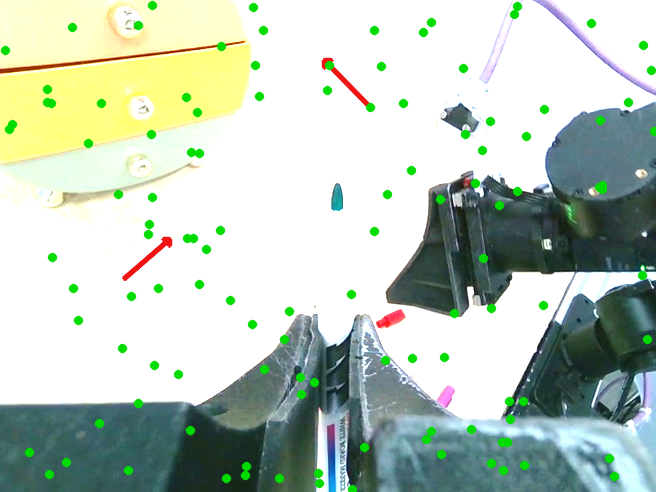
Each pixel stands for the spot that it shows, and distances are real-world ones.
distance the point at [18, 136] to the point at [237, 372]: 26.2 centimeters
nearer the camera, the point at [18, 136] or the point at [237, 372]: the point at [18, 136]
